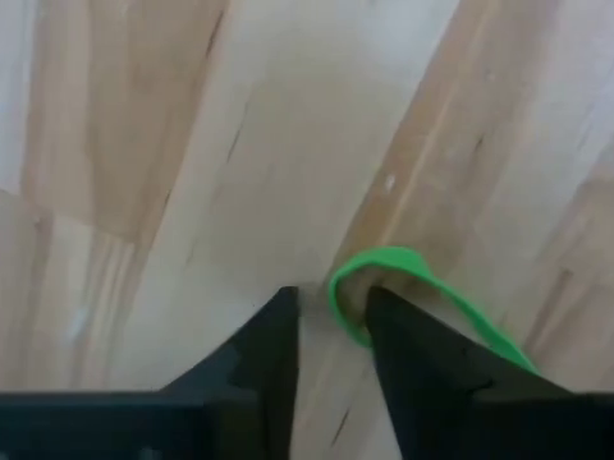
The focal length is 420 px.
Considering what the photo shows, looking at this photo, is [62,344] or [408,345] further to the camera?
[62,344]

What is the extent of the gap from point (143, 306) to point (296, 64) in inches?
2.55

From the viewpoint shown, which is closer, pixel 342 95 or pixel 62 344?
pixel 342 95

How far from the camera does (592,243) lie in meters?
0.09

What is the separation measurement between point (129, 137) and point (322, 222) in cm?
4.4

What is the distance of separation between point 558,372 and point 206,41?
104 mm

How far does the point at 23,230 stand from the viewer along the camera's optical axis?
93mm

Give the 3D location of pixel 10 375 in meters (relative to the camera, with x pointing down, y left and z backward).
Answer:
(0.039, 0.079, -0.107)

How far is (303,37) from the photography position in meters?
0.08

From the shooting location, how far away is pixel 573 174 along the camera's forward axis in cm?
8.1

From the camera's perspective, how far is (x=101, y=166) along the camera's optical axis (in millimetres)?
88

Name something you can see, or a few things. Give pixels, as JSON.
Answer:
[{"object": "green rubber band", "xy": [436, 288]}]

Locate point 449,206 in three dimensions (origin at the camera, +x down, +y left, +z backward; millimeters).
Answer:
(-5, -29, -84)

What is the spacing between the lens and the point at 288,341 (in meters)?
0.08

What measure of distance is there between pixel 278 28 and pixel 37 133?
5.5 cm

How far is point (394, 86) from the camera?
0.08 m

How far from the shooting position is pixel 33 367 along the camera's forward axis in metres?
0.11
